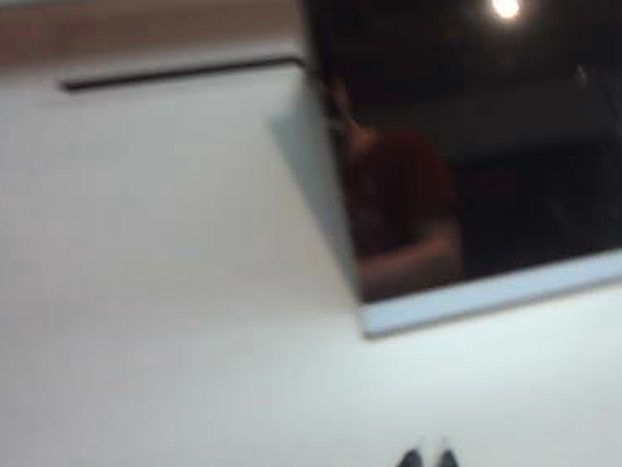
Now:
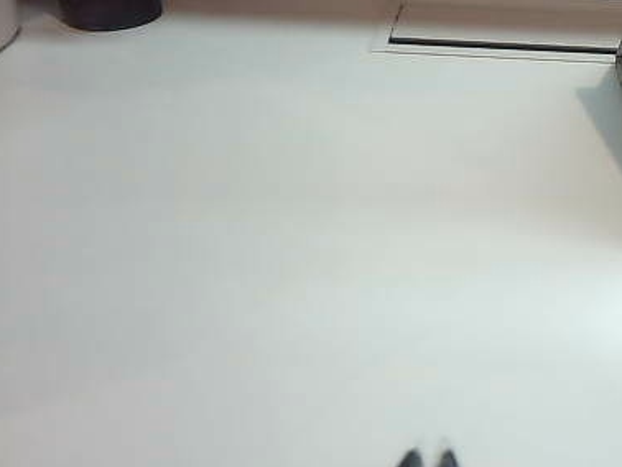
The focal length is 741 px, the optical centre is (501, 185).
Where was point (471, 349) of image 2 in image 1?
[190, 465]
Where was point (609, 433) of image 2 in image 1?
out of view
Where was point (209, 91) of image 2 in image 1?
out of view
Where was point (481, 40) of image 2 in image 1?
[162, 66]
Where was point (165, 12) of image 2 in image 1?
out of view
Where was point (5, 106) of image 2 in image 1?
out of view
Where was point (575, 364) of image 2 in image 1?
[281, 452]
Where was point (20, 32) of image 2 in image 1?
out of view
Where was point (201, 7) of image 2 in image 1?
out of view
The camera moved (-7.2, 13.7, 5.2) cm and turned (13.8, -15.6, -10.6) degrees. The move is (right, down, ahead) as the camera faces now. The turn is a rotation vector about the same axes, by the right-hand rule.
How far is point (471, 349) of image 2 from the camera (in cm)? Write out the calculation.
Match in image 1: (190, 465)
Lens distortion: small
Corrected for the turn = (190, 465) rotated by (-13.8, 15.6, 10.6) degrees = (323, 608)
Disparity in y = 608 - 349 = 259 px
Pixels from centre = 608 - 185 = 423 px
Depth = (focal length * move down - pixels from centre * move ahead) / disparity = (741 * 13.7 - 423 * 5.2) / 259 = (10151.7 - 2199.6) / 259 = 7952.1 / 259 = 30.7 cm
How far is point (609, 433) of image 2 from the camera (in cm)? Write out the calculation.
Match in image 1: out of view, so can't triangulate
Depth by eye: about 27.6 cm
